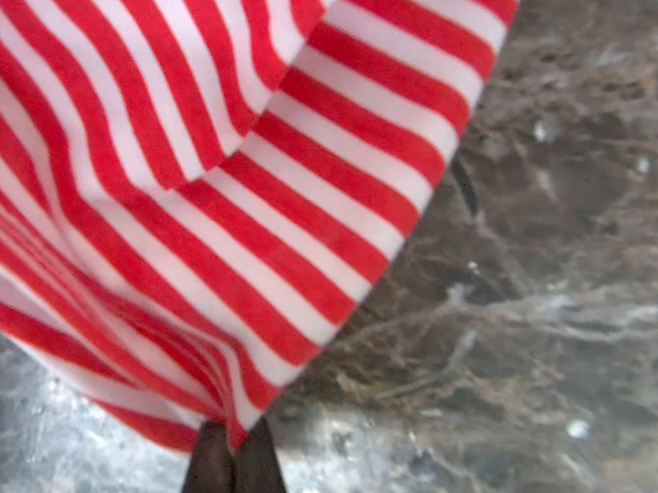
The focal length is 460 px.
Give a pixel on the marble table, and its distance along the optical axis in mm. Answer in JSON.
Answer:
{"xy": [648, 272], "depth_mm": 115}

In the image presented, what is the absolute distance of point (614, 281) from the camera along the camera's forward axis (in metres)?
0.115

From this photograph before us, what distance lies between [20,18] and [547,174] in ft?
0.364

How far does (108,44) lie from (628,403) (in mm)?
131

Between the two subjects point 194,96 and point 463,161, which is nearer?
point 194,96

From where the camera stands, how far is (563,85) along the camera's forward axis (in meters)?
0.103

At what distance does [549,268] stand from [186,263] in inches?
3.05

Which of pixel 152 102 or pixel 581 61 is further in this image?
pixel 581 61

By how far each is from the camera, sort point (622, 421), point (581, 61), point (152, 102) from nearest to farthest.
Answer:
point (152, 102) → point (581, 61) → point (622, 421)

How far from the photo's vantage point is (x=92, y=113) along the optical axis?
3.23 inches

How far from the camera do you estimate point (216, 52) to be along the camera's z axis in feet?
0.263

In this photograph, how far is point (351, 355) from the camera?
4.40 inches

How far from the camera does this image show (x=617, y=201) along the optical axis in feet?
0.363

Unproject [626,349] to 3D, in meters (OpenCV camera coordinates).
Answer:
(0.062, 0.019, 0.119)

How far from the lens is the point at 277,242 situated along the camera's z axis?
9.5 cm

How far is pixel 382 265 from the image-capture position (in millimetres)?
98

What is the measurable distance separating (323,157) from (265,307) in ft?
0.102

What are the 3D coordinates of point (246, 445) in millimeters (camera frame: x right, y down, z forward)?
(-16, 33, 88)
